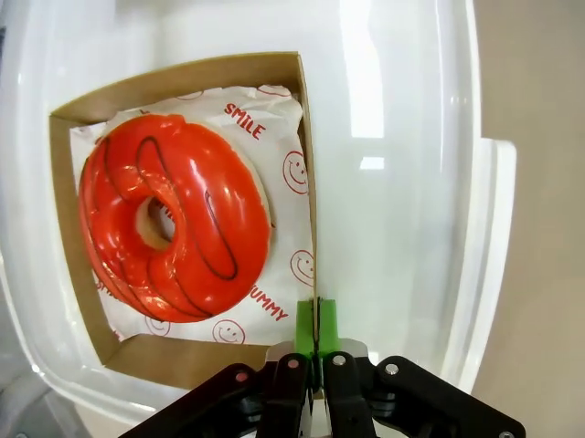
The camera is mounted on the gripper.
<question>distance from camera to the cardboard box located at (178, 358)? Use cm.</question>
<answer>16.2cm from the camera.</answer>
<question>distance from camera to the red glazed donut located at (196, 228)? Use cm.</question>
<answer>12.1cm from the camera.</answer>
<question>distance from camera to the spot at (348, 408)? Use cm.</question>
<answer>7.6cm from the camera.</answer>
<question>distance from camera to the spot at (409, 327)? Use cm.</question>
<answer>15.2cm from the camera.</answer>
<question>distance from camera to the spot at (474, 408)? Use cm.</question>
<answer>7.1cm from the camera.</answer>
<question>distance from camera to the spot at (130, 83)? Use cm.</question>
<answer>12.7cm from the camera.</answer>
